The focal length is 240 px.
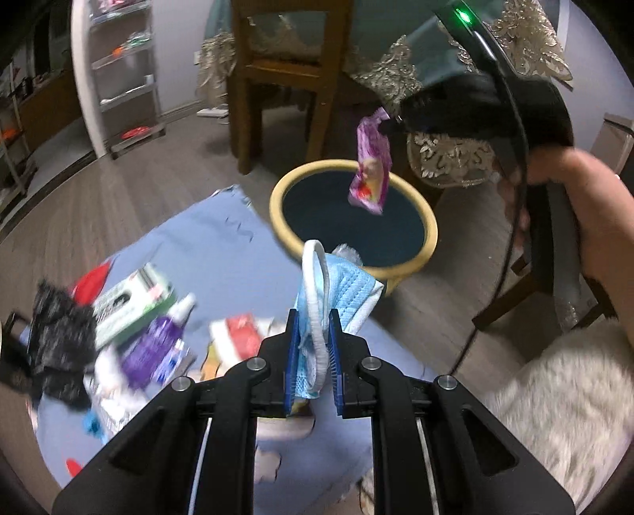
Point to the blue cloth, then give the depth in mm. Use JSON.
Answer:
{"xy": [206, 254], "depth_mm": 306}

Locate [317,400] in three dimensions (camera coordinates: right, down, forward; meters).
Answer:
(0.003, 0.141, 0.215)

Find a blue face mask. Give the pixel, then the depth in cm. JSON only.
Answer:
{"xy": [349, 288], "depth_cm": 15.4}

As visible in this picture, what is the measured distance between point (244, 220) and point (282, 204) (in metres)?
0.06

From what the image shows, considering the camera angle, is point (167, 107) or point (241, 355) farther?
point (167, 107)

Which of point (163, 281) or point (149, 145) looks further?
point (149, 145)

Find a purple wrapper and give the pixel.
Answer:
(371, 171)

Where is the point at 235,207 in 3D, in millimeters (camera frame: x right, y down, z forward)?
(-123, -80, 361)

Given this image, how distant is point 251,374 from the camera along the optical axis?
0.07m

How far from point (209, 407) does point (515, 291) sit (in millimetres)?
597

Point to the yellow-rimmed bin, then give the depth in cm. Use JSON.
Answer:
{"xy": [429, 238], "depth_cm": 33.2}

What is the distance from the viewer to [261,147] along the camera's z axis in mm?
877

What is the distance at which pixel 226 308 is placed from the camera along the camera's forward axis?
0.874 feet

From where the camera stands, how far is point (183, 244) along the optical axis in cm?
31.2

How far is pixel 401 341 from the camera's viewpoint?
0.50m

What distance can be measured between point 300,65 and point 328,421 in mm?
674

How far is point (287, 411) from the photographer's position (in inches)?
2.51

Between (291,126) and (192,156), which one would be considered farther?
(291,126)

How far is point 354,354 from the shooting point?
0.278 feet

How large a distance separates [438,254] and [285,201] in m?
0.53

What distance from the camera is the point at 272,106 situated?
131.0cm
